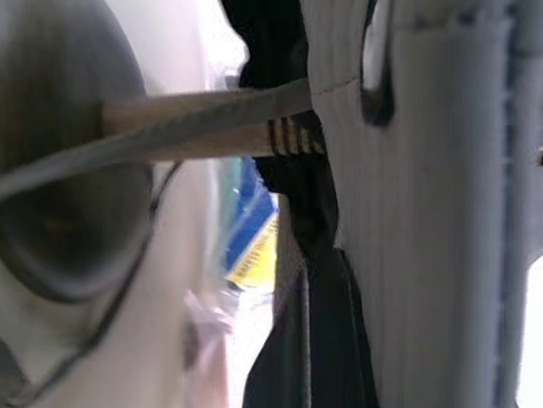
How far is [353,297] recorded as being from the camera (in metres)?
0.07

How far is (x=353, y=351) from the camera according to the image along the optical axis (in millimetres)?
62

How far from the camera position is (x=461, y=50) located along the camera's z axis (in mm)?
44

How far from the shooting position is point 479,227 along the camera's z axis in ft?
0.15

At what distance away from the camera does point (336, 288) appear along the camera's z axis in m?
0.07

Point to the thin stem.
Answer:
(199,146)

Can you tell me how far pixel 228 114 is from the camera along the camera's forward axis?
0.14 meters

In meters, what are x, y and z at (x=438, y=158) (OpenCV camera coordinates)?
(0.015, -0.004, 0.047)

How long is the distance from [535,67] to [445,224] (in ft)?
0.05

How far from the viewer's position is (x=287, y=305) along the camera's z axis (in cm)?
7.3

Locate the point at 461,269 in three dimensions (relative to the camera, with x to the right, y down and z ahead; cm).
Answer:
(1.8, 0.6, 4.8)

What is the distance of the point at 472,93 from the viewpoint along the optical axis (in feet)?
0.15
